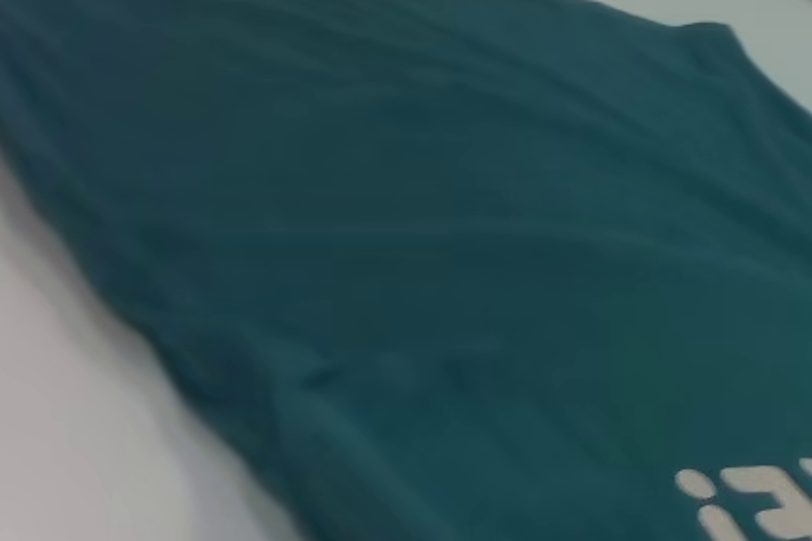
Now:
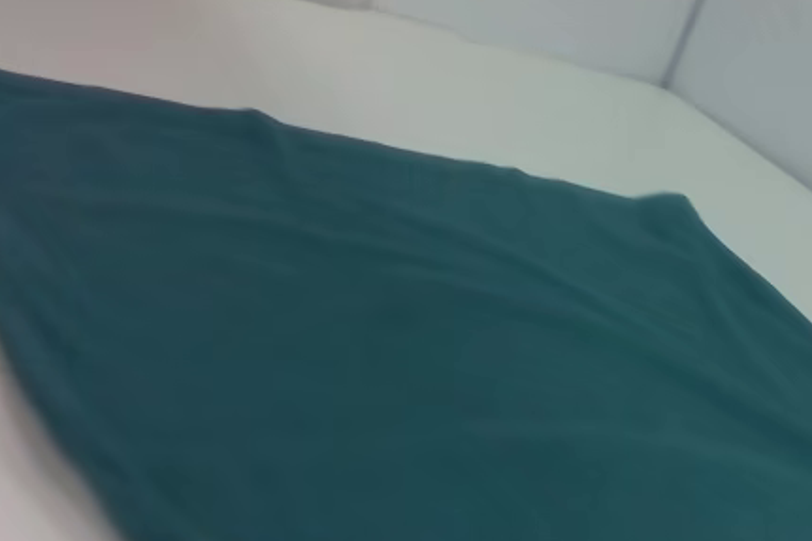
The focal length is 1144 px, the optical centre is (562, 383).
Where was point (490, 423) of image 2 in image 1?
[509, 222]
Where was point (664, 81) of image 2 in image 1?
out of view
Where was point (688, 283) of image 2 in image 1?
[728, 111]
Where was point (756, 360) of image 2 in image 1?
[797, 189]
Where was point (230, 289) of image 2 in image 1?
[232, 70]
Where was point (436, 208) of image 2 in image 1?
[459, 15]
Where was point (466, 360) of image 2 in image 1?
[485, 162]
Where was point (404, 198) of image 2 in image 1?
[425, 4]
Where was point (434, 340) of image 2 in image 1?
[451, 139]
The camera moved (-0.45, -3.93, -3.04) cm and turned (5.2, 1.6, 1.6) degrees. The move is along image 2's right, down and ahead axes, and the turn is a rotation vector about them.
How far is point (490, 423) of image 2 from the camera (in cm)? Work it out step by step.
Match in image 1: (509, 222)
Lens distortion: small
Corrected for the turn = (509, 222) rotated by (-5.2, -1.6, -1.6) degrees = (475, 329)
Parallax in y = 329 - 423 = -94 px
Pixels from centre = 329 - 383 = -54 px
Depth = (focal length × move down - pixels from centre × move ahead) / parallax = (1144 × (-3.93) - (-54) × (-3.04)) / (-94) = (-4495.92 - 164.16) / (-94) = -4660.08 / (-94) = 49.6 cm
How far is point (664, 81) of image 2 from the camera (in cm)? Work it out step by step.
Match in image 1: out of view, so can't triangulate
Depth ≈ 130.0 cm
